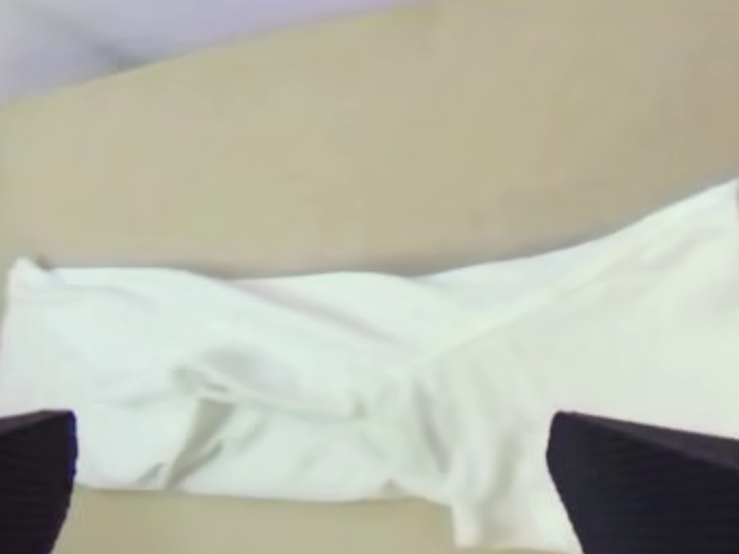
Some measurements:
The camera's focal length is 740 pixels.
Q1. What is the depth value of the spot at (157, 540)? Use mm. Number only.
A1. 481

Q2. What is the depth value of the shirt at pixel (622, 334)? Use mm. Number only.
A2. 352

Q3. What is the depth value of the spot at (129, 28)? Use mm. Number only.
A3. 714

